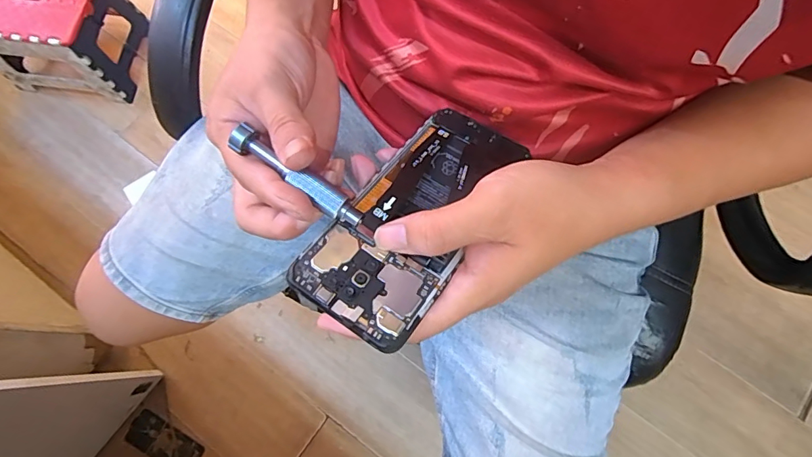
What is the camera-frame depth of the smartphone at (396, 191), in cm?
26.3
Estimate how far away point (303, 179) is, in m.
0.246
